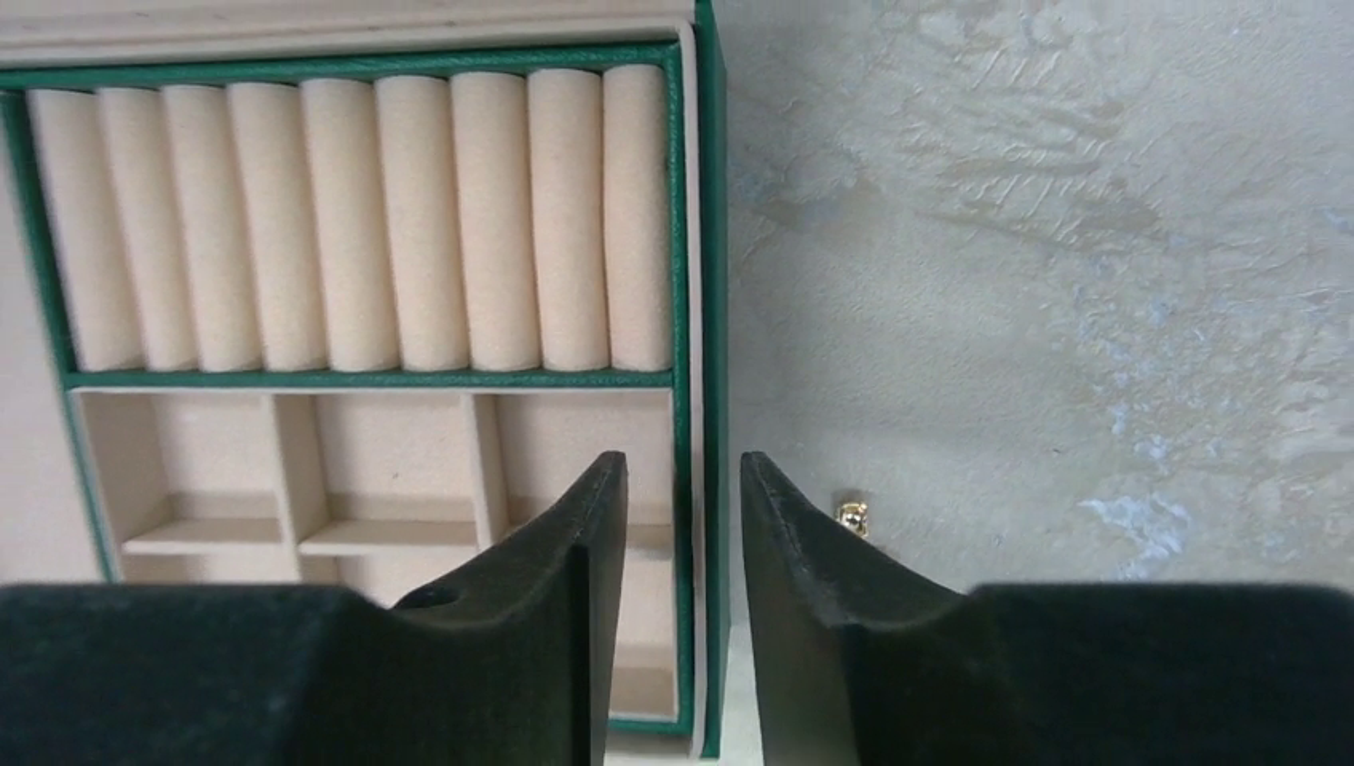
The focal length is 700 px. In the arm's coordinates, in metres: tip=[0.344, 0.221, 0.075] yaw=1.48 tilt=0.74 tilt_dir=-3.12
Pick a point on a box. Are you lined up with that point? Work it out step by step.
Box: pixel (307, 474)
Spot straight below the gripper: (683, 463)
Error right in the image ≈ -0.095 m
Error up in the image ≈ -0.008 m
Image right, in the arm's axes = (cos(yaw), sin(yaw)) = (cos(1.48), sin(1.48)) = (0.091, 0.996)
Image up, in the arm's axes = (-sin(yaw), cos(yaw)) = (-0.996, 0.091)
Move = error right · image right + error up · image up = -0.095 · (0.091, 0.996) + (-0.008) · (-0.996, 0.091) = (-0.001, -0.095) m
Goal = tip + move = (0.344, 0.221) + (-0.001, -0.095) = (0.343, 0.126) m
Distance to move = √((-0.001)² + (-0.095)²) = 0.095 m
Lined up (within 0.02 m)? 0.095 ≥ 0.02, so no
